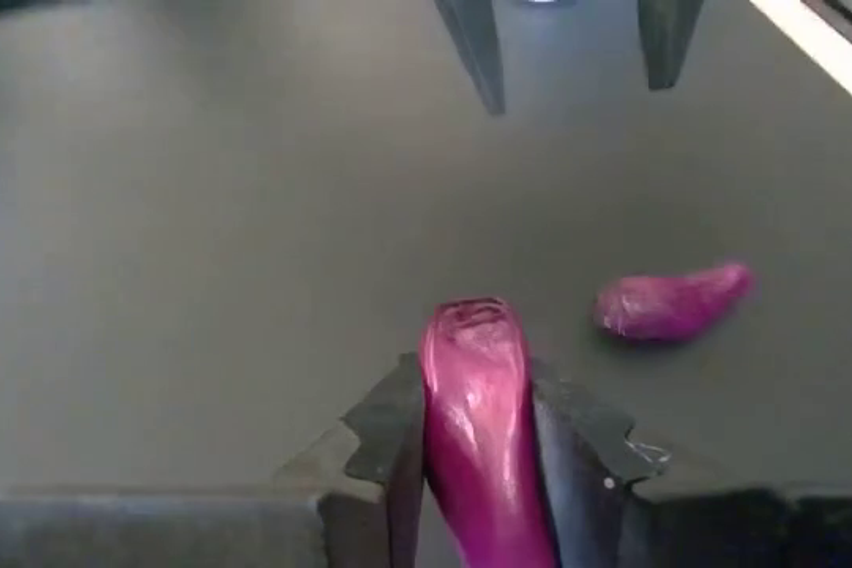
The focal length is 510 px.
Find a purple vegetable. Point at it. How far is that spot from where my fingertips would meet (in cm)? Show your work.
Where the fingertips would meet: at (473, 380), depth ≈ 11.0 cm
Purple vegetable: at (650, 306), depth ≈ 15.6 cm
Ahead = object depth - fingertip depth = 15.6 - 11.0 = 4.6 cm
Right of the fingertips ≈ 5.9 cm
Down from the fingertips ≈ -1.4 cm
Straight-line distance = √(ahead² + right² + down²) = √(4.6² + 5.9² + (-1.4)²) = 7.6 cm
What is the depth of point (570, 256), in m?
0.195
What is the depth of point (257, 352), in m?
0.192
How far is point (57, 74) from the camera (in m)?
0.318
